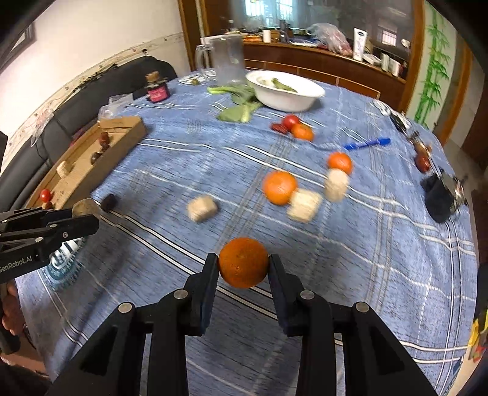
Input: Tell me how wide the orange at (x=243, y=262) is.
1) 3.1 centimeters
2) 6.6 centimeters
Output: 1)
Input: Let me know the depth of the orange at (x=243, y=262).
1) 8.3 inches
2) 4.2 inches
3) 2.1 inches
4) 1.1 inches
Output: 2)
